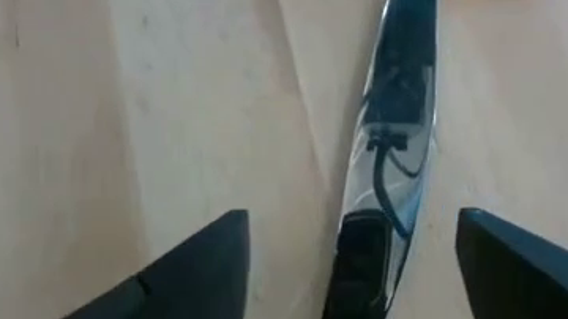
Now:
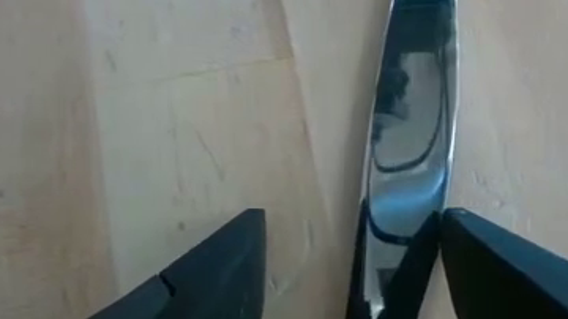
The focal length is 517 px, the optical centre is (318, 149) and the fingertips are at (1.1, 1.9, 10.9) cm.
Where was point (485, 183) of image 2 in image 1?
[476, 191]
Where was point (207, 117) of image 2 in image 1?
[226, 145]
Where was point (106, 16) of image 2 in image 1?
[134, 61]
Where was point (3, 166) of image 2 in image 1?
[56, 196]
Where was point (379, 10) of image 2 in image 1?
[369, 43]
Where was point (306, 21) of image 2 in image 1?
[310, 57]
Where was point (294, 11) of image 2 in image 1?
[299, 49]
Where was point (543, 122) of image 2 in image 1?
[526, 134]
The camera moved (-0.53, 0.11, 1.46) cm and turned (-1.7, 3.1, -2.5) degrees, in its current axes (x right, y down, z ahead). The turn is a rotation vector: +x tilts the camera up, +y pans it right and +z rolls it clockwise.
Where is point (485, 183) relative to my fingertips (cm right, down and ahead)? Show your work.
Same point in image 1: (476, 191)
Lens distortion: small
Without the rotation = (476, 191) rotated by (1.7, -3.1, 2.5) degrees = (444, 181)
Disparity in x = 444 - 485 = -41 px
Pixels from centre = 444 - 318 = 126 px
Depth = (focal length · move right - pixels from centre · move ahead) / disparity = (517 · (-0.53) - 126 · 1.46) / (-41) = (-274.01 - 183.96) / (-41) = -457.97 / (-41) = 11.2 cm
Right of the camera = (x - centre x) · depth / focal length = (485 - 318) · 11.2 / 517 = 3.6 cm
Down from the camera = (y - centre y) · depth / focal length = (183 - 149) · 11.2 / 517 = 0.7 cm
From the fingertips = (right, down, depth) - fingertips = (3.6, 0.7, 11.2) - (1.1, 1.9, 10.9) = (2.5, -1.2, 0.3) cm
If I closed now, would that point be between the fingertips? maybe
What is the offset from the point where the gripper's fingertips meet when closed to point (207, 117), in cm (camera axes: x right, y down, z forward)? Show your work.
Same point in image 1: (226, 145)
Lens distortion: small, but the point shifts too little to triangulate reliably
Depth by eye ≈ 10.9 cm
Right of the camera = (x - centre x) · depth / focal length = (207 - 318) · 10.9 / 517 = -2.3 cm
Down from the camera = (y - centre y) · depth / focal length = (117 - 149) · 10.9 / 517 = -0.7 cm
From the fingertips = (right, down, depth) - fingertips = (-2.3, -0.7, 10.9) - (1.1, 1.9, 10.9) = (-3.4, -2.6, 0.0) cm
If I closed now, would that point be between the fingertips? no
